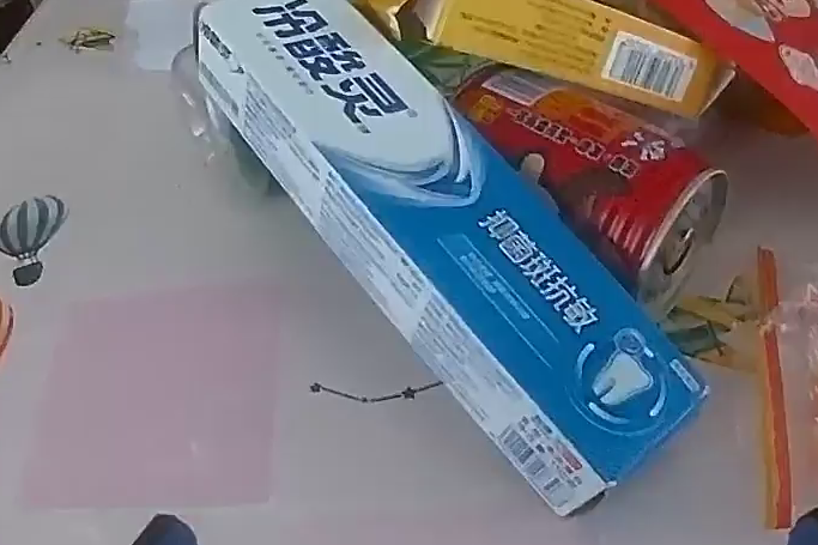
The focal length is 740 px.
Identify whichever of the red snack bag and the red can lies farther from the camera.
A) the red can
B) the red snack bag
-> B
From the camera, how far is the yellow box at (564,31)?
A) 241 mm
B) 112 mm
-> A
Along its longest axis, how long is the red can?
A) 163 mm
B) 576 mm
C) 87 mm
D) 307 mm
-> C
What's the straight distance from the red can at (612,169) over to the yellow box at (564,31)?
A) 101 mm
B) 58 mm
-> B
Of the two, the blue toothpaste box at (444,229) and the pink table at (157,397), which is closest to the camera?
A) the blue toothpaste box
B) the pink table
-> A
